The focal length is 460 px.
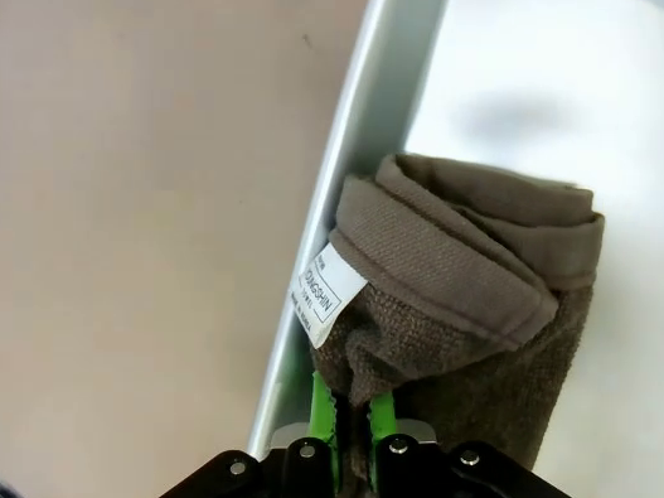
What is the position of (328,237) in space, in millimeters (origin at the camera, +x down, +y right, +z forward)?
(-3, -1, 121)

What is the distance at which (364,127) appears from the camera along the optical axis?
13.0 cm

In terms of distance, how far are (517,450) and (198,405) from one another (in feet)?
0.467

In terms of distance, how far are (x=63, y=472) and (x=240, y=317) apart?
219 millimetres

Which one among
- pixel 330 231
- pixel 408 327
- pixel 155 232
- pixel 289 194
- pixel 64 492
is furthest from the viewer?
pixel 64 492

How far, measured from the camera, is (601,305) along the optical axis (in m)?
0.137

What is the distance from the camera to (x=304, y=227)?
16.6 centimetres

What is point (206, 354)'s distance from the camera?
0.193 meters

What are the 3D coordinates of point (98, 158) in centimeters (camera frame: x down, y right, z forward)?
(-4.2, -10.7, 19.1)

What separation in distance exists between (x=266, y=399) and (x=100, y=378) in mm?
126

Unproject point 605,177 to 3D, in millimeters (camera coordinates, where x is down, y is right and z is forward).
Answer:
(-24, 88, 129)

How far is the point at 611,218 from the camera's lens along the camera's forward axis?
131 millimetres

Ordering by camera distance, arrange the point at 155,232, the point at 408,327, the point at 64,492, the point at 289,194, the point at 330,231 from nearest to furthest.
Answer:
the point at 408,327
the point at 330,231
the point at 289,194
the point at 155,232
the point at 64,492

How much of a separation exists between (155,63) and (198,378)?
139 mm

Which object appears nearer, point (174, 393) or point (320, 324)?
point (320, 324)

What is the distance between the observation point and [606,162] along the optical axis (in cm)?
12.8

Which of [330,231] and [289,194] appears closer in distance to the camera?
[330,231]

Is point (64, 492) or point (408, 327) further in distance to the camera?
point (64, 492)

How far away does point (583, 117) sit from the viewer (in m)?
0.128

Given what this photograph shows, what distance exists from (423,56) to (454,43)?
0.012 metres

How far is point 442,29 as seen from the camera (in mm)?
134

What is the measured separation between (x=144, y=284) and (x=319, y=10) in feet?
0.450

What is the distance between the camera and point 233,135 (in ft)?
0.550
